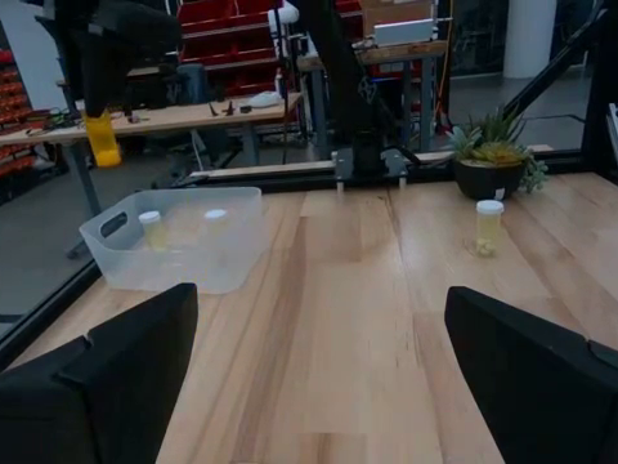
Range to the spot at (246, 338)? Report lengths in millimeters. Maybe 391 millimeters.
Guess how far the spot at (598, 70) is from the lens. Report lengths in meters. Somewhere near 0.640 meters.
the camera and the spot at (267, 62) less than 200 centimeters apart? no
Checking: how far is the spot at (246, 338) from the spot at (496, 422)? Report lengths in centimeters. 32.5 centimeters
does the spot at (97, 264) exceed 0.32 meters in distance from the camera yes
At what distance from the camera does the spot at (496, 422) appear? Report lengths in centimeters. 8.8 centimeters or so.
